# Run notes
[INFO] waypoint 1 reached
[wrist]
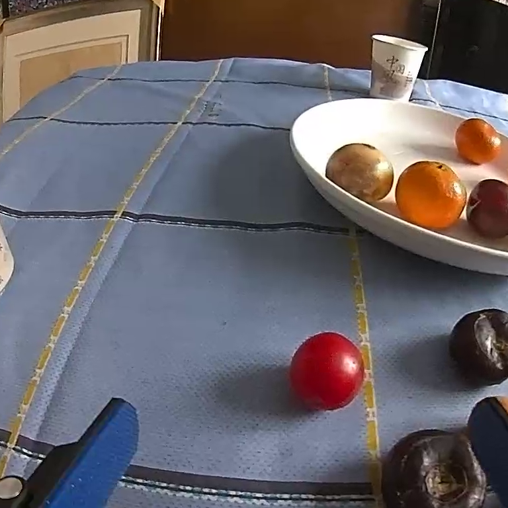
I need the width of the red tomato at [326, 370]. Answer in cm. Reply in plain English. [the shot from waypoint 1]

That'd be about 3.1 cm.

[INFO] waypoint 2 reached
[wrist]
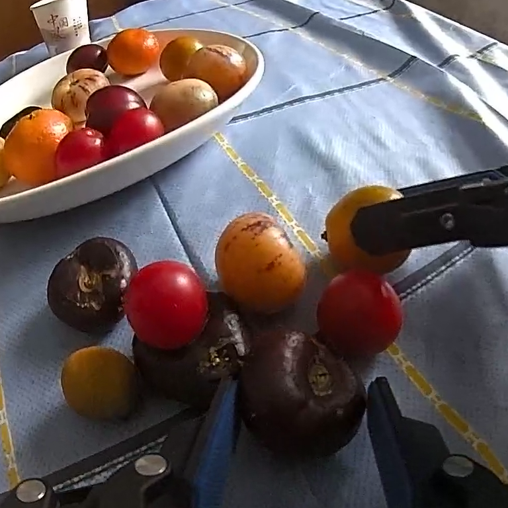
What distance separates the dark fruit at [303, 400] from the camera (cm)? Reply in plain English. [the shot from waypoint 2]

The camera is 11.0 cm from the dark fruit at [303, 400].

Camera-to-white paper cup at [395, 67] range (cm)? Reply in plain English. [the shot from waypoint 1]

The camera is 44.8 cm from the white paper cup at [395, 67].

